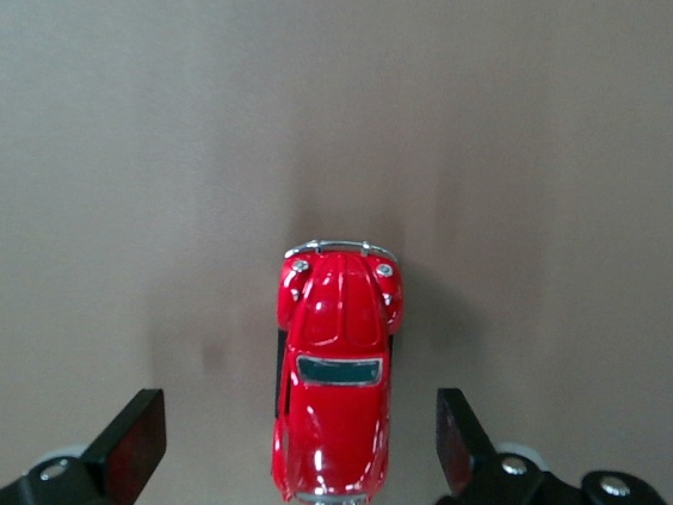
| fingertips → the toy near column 335, row 380 | 24 mm |
